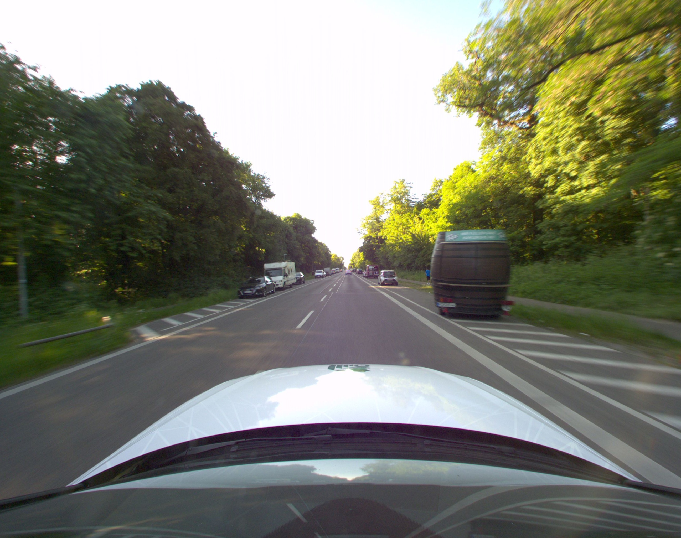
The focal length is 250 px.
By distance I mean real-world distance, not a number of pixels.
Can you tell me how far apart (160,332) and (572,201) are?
20901 millimetres

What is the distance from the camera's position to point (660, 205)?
9.49 meters

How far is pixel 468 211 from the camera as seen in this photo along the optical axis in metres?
21.1

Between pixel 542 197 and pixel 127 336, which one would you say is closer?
pixel 127 336

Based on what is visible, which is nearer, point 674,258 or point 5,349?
point 5,349

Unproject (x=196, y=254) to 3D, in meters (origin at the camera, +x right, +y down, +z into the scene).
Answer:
(-10.17, -0.90, 17.46)

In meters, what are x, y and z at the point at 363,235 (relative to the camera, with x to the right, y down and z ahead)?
(5.51, -9.58, 77.97)

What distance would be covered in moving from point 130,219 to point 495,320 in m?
19.1

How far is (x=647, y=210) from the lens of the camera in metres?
10.1

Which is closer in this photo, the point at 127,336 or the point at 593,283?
the point at 127,336

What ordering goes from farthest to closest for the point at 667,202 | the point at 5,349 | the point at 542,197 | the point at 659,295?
the point at 542,197 > the point at 667,202 > the point at 659,295 > the point at 5,349

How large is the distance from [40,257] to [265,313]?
11648 mm

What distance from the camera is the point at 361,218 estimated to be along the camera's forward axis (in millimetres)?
77888

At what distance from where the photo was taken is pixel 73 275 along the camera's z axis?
18.0 m

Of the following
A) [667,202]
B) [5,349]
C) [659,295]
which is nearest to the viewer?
[5,349]

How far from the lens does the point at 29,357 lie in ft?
14.7

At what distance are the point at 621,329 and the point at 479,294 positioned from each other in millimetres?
2879

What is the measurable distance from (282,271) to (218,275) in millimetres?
7845

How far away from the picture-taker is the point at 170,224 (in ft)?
53.7

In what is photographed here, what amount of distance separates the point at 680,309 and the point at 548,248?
14.9 m

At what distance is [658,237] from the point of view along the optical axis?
9.44m

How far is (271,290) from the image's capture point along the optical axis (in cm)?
1922

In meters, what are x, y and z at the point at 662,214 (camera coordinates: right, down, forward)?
(11.66, -1.92, 9.36)
